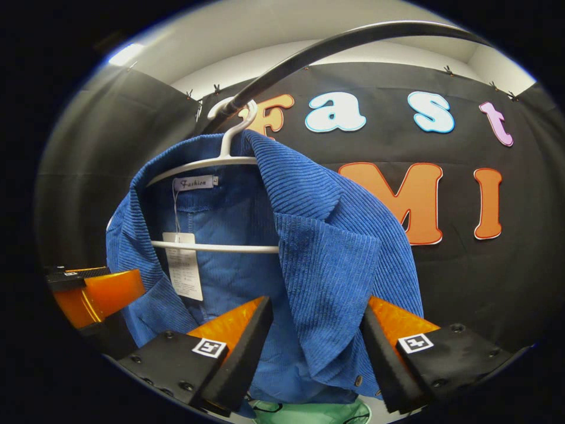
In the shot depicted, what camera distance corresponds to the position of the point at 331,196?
158mm

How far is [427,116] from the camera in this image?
1.623ft

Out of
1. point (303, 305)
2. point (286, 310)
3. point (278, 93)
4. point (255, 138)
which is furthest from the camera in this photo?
point (278, 93)

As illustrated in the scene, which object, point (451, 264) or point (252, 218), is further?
point (451, 264)

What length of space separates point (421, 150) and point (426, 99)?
0.331 m

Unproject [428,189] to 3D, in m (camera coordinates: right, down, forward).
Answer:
(0.490, -0.093, 0.495)

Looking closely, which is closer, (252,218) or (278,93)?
(252,218)

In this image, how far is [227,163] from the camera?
0.196 metres

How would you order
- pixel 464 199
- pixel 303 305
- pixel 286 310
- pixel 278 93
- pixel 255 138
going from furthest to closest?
1. pixel 278 93
2. pixel 464 199
3. pixel 286 310
4. pixel 255 138
5. pixel 303 305

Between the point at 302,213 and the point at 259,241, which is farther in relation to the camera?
the point at 259,241

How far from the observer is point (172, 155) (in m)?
0.187

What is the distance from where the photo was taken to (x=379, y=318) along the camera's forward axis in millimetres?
91

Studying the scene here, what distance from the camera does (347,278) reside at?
0.407 feet

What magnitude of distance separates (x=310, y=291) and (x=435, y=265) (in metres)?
0.629

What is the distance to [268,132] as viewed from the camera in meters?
0.736

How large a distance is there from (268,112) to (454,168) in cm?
83.1

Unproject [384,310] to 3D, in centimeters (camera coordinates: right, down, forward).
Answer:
(6.8, 7.8, 10.0)

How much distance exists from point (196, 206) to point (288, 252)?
14.0cm

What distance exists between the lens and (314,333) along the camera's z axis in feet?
0.414

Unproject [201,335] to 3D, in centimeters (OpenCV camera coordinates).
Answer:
(-5.1, 8.0, 7.9)

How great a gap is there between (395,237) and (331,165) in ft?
1.655

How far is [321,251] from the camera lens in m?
0.136

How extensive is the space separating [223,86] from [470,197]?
4.915 feet
